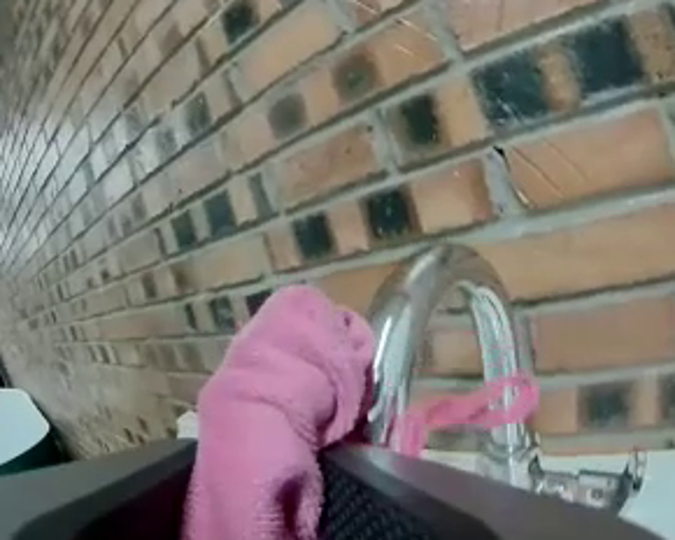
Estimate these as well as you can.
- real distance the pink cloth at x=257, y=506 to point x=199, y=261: 388 millimetres
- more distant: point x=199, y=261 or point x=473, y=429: point x=199, y=261
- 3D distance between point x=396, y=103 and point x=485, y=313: 174 millimetres
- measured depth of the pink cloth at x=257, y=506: 80 millimetres
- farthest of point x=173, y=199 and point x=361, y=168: point x=173, y=199
